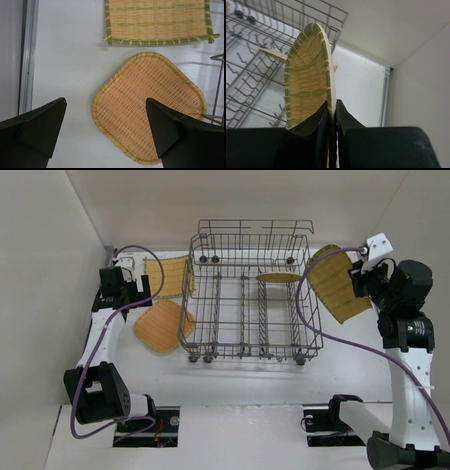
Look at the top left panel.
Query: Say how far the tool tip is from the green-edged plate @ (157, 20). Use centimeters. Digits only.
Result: 22.5
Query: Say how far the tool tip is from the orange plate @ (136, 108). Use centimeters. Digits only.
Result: 15.7
